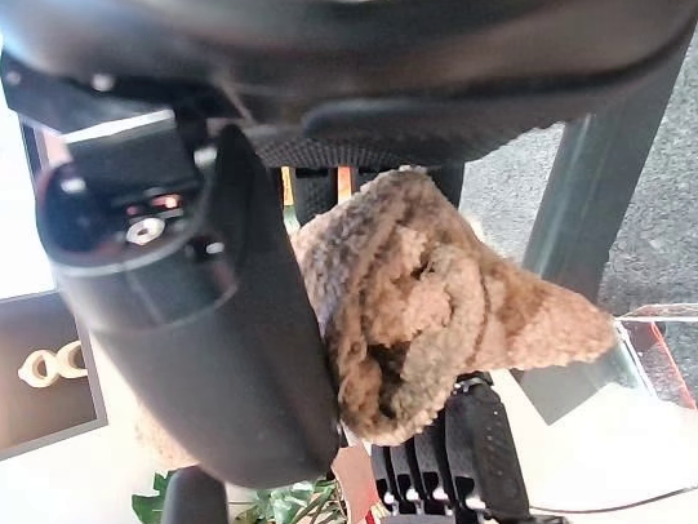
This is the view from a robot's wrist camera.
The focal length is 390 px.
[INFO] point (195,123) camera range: 6 centimetres
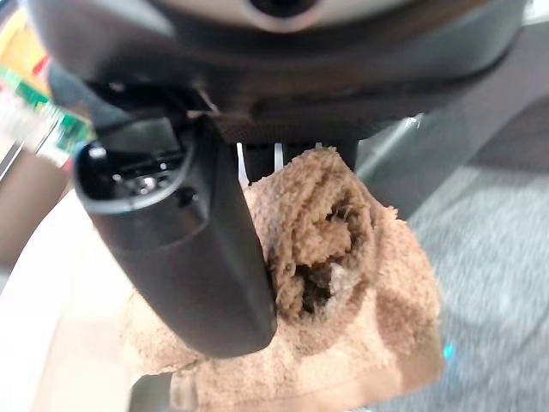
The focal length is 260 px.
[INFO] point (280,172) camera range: 8 centimetres
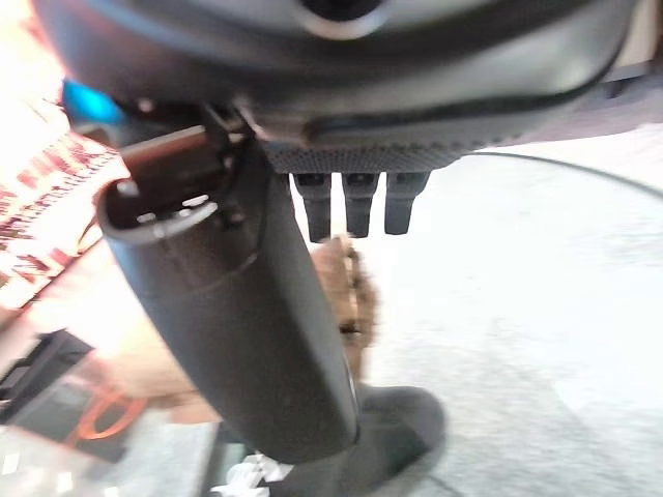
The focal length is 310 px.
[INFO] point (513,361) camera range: 46 centimetres
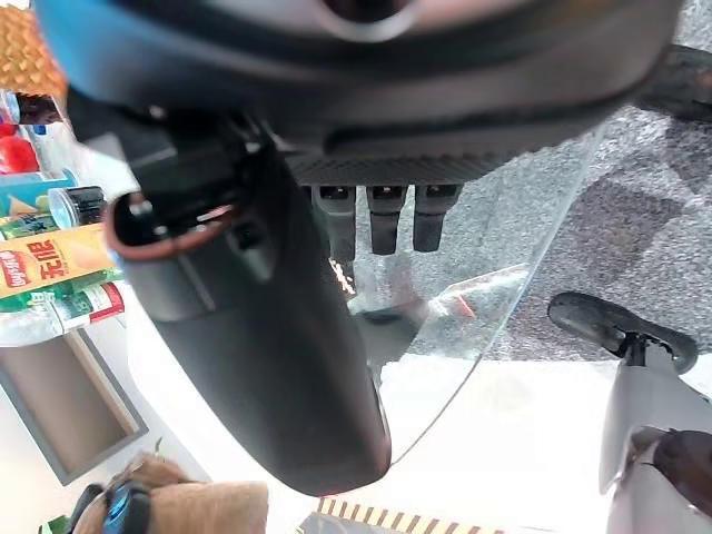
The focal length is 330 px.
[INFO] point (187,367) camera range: 8 centimetres
